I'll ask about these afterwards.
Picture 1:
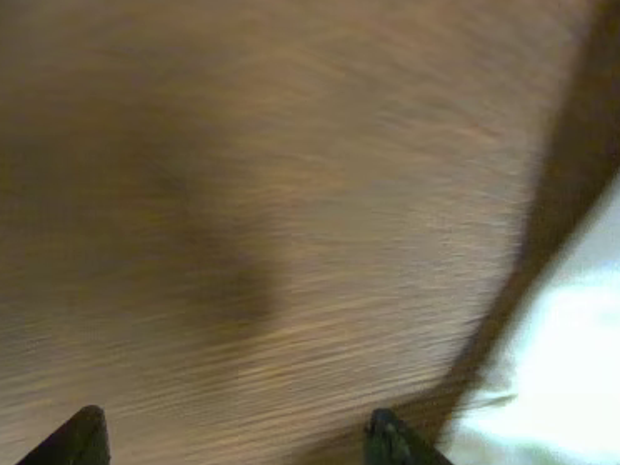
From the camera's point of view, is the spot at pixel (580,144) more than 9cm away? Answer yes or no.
yes
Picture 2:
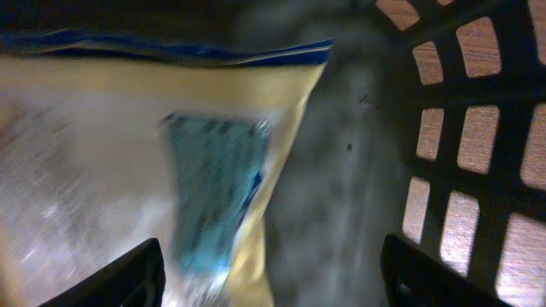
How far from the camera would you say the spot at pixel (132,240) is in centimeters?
Close to 13.6cm.
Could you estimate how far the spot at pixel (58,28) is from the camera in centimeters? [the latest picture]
The spot at pixel (58,28) sits about 12.4cm away.
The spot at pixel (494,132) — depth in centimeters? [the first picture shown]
Looks like 13.5cm.
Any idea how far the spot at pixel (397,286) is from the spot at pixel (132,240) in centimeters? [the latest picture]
It comes to 12.0cm.
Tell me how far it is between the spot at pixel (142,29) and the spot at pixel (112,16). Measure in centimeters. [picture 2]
My estimate is 1.5cm.
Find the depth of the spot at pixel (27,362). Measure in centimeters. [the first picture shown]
Estimated at 13.9cm.
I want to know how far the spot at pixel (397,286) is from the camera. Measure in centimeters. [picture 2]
Depth: 8.3cm.
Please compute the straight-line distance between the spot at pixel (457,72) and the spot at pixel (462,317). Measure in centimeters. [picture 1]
About 5.9cm apart.
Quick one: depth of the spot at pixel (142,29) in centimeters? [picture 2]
Roughly 12.6cm from the viewpoint.
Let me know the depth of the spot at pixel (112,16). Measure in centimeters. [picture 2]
Looks like 12.5cm.
